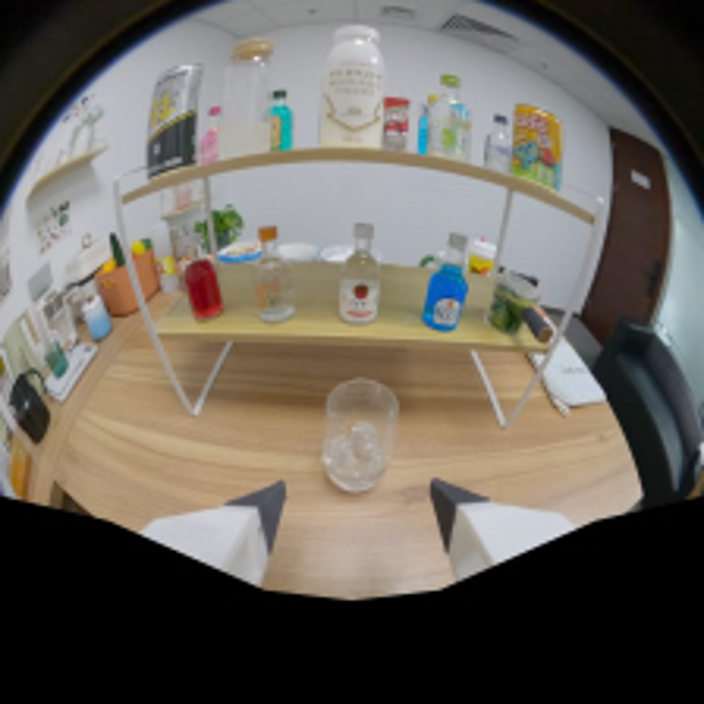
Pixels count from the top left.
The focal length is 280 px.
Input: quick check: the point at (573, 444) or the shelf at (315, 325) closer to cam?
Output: Depth-wise, of the point at (573, 444) and the shelf at (315, 325), the nearer is the shelf at (315, 325).
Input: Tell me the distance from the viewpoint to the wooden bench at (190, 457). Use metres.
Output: The camera is separated from the wooden bench at (190, 457) by 0.309 metres.
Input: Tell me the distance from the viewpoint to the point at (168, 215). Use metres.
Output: The point at (168, 215) has a depth from the camera of 1.056 metres.
